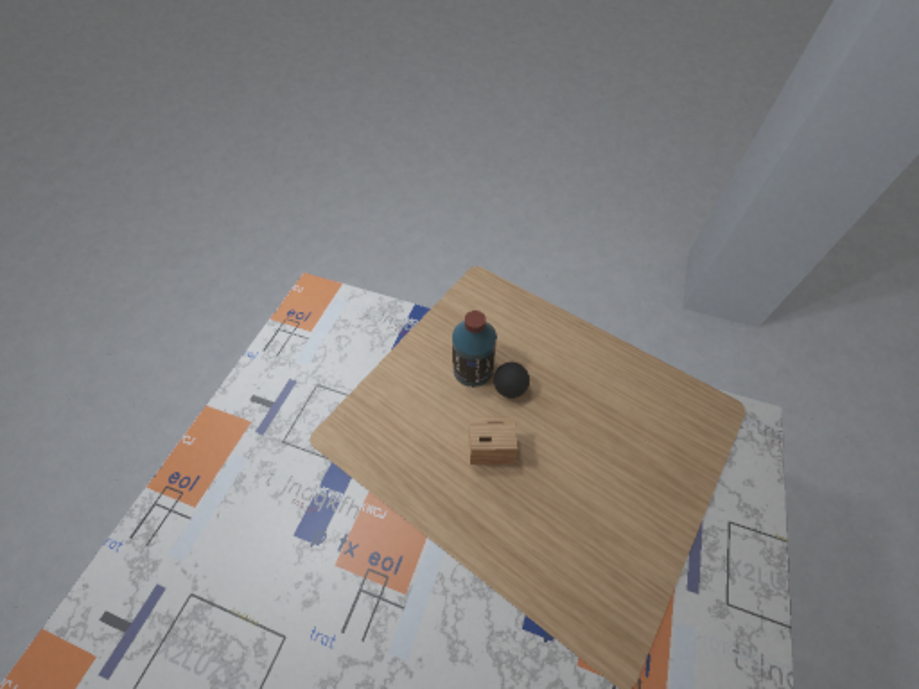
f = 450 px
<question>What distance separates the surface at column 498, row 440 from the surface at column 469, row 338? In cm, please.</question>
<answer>14.7</answer>
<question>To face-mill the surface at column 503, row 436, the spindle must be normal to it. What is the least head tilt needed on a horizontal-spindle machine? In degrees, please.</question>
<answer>90</answer>
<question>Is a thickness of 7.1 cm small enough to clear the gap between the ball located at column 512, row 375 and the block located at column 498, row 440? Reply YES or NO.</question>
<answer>NO.</answer>
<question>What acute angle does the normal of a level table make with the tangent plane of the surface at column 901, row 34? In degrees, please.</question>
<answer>0</answer>
